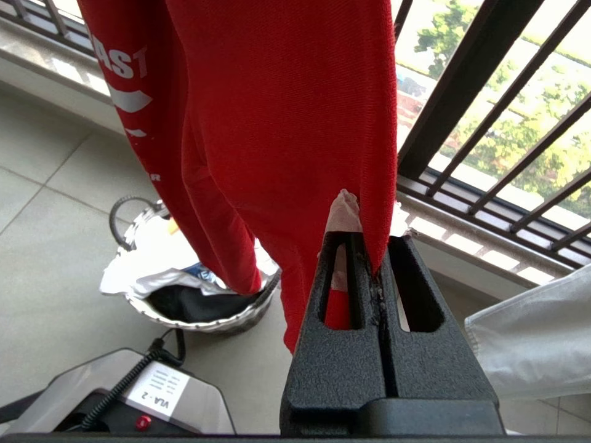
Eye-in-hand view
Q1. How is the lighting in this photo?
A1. Daylight comes from outside, leaving the view beyond the railing very bright and washed out.

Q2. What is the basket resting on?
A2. The basket is on the grey tiled floor.

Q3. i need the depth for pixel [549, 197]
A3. 32.0 inches

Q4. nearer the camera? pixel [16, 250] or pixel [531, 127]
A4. pixel [531, 127]

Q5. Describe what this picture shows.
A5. A black gripper holds a hanging red garment beside a dark railing, with a basket of cloth items on a tiled floor and greenery outside.

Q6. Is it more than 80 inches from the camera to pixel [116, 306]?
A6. no

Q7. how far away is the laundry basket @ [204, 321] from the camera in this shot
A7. 33.8 inches

